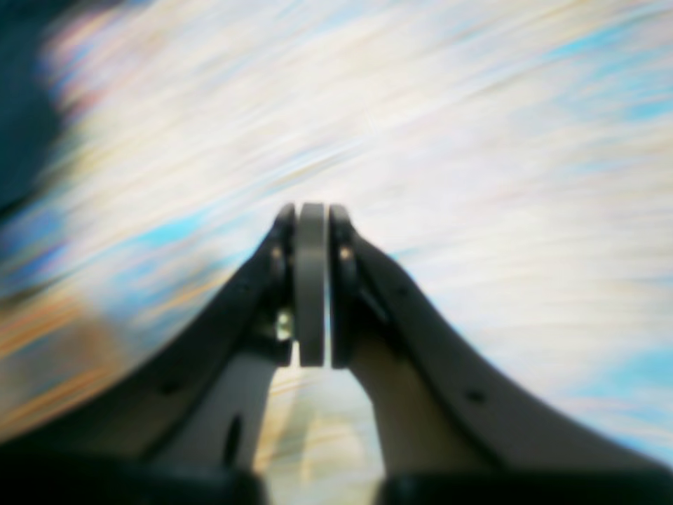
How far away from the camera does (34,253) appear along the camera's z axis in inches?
7.75

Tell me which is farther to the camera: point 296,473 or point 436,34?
point 436,34

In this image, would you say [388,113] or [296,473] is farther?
[388,113]

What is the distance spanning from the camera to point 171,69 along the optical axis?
25.2 centimetres

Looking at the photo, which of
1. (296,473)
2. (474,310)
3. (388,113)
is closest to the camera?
(296,473)

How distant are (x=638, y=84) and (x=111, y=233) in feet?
1.290

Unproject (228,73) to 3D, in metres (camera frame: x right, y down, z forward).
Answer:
(-0.074, -0.122, 0.258)

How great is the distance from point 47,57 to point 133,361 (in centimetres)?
20.9

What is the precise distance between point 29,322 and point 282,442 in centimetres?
14.2

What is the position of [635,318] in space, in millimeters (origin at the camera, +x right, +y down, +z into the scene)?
(175, 39, 233)

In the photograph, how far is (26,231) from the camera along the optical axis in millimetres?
200

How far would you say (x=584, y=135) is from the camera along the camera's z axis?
0.282 meters

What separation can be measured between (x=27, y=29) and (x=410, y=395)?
333mm

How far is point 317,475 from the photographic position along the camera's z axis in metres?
0.183

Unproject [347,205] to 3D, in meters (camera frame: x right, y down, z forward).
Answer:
(0.006, -0.028, 0.234)

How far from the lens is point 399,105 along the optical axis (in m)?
0.269

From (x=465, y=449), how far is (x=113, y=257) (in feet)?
0.679

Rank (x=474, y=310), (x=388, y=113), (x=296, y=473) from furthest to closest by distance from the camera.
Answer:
(x=388, y=113)
(x=474, y=310)
(x=296, y=473)

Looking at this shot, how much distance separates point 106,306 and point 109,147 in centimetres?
9.9

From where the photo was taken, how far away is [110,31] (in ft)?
0.844

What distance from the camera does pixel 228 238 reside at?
0.216 metres

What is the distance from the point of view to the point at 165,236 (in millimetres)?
212

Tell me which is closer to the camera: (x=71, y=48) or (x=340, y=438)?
(x=340, y=438)
